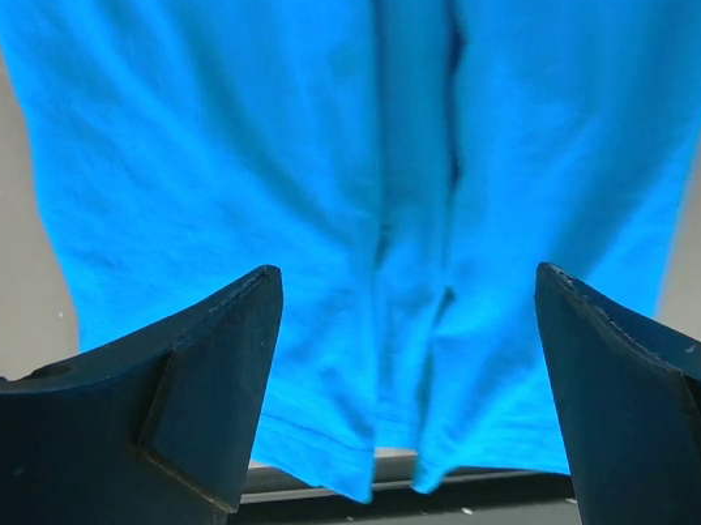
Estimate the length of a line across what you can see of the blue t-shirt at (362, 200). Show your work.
True size ≈ 22.6 cm
Opposite edges: (39, 200), (680, 200)
Size in pixels = 680 − 39 = 641 px
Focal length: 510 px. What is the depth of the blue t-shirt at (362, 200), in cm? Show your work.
Depth = focal length × true size / size in pixels = 510 × 22.6 / 641 = 18.0 cm
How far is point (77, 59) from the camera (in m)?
0.16
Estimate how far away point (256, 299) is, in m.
0.12
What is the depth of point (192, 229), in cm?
18.3
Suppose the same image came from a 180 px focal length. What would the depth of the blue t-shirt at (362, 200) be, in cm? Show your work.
Depth = focal length × true size / size in pixels = 180 × 22.6 / 641 = 6.3 cm
